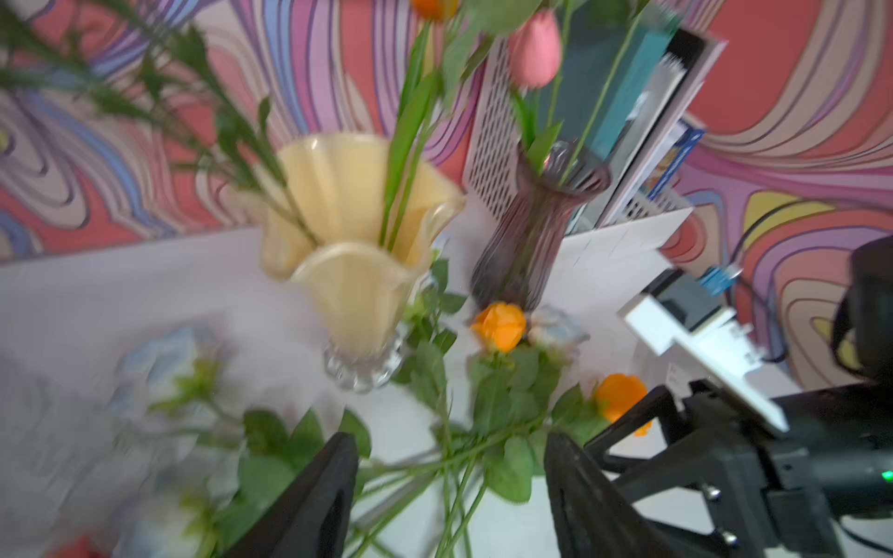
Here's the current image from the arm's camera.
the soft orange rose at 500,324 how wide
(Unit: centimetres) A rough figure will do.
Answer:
~6 centimetres.
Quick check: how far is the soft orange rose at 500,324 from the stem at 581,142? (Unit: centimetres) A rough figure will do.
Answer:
~21 centimetres.
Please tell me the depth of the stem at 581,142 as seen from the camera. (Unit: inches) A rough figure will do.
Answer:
~13 inches.
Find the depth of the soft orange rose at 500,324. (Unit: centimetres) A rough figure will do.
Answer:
~38 centimetres.
